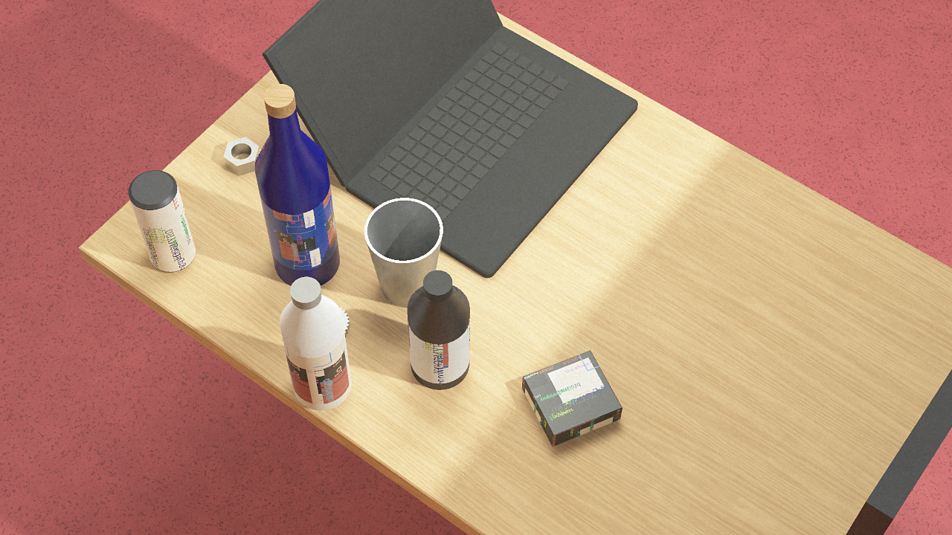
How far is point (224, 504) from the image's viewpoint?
216.7cm

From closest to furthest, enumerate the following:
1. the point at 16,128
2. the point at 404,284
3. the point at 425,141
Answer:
the point at 404,284, the point at 425,141, the point at 16,128

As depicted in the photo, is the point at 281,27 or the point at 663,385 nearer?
the point at 663,385

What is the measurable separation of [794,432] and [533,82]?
0.550 m

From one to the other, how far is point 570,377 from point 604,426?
0.065 meters

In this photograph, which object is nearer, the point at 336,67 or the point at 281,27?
the point at 336,67

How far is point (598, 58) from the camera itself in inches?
104.30

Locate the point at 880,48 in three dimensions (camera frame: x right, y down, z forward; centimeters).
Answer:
(76.0, -41.1, 266.8)

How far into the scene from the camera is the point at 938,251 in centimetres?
242.4

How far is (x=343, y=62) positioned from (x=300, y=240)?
24.2 cm

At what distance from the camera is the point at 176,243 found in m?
1.594

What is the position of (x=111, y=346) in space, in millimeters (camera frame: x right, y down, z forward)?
(-592, 129, 2312)

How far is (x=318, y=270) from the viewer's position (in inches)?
63.17

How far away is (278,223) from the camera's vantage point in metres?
1.524

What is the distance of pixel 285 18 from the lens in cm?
269.5

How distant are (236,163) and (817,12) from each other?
143.0cm

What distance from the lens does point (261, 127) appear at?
69.08 inches
